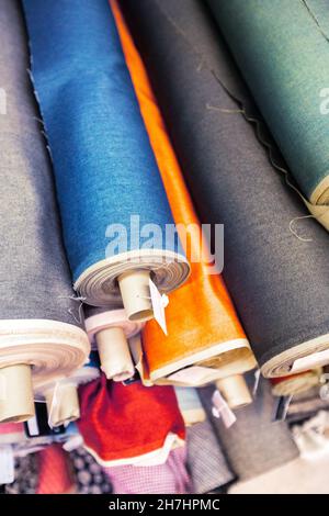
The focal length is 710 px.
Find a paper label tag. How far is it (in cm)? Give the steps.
Pixel: (158, 305)
Endpoints: (150, 279), (166, 334)
Size in the image = sqrt((166 - 150)^2 + (334 - 279)^2) = 57 px
Actual size: about 7.2 cm
Distance = focal length * actual size / size in the image = 710 * 7.2 / 57 = 89.7 cm
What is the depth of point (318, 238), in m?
0.933
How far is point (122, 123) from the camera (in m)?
0.953
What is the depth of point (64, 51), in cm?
101.5
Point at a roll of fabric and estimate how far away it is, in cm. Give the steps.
Pixel: (129, 423)
Endpoints: (81, 413), (184, 434)
Size in the image = sqrt((184 - 81)^2 + (434 - 413)^2) = 105 px
Actual size: about 15.5 cm
Distance = focal length * actual size / size in the image = 710 * 15.5 / 105 = 104.8 cm
